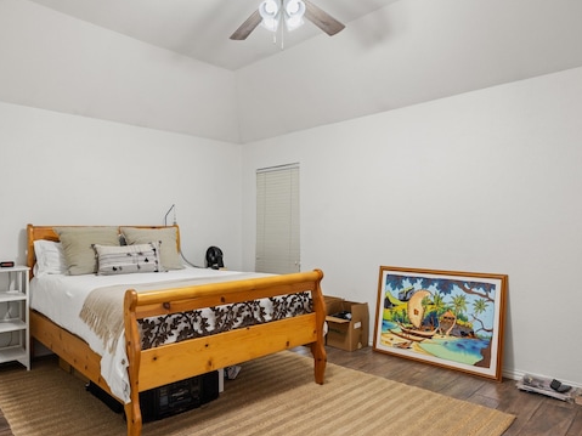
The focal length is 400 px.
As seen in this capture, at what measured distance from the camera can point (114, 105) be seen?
4.01 metres

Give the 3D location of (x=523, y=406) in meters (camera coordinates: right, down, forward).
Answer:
(1.52, 1.24, 2.75)

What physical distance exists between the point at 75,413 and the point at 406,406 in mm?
2142

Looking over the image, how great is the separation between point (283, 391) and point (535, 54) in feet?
9.91

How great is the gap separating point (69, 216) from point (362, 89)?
3112 millimetres

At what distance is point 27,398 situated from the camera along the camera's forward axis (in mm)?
2596

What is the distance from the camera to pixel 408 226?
3.90 m

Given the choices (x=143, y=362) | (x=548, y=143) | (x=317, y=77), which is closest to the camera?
(x=143, y=362)

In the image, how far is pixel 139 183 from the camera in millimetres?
4370

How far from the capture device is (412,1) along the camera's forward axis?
3164mm

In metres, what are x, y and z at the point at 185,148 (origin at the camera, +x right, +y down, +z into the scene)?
(-1.30, -0.84, 4.84)

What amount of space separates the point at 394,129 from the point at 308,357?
90.9 inches

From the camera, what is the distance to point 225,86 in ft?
15.2

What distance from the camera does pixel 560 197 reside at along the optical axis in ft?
10.2

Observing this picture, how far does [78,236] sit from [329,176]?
2.62 meters

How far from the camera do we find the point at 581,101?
10.00 feet

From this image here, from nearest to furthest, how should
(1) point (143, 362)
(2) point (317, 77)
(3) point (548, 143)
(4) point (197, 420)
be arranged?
(1) point (143, 362) < (4) point (197, 420) < (3) point (548, 143) < (2) point (317, 77)

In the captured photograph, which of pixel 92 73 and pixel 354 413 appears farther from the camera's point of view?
pixel 92 73

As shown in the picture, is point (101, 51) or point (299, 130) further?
point (299, 130)

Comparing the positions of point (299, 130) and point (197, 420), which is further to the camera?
point (299, 130)

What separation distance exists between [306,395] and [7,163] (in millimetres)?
3213

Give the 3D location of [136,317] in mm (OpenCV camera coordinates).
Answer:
(-796, 513, 1991)

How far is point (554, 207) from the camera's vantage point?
3.13 meters
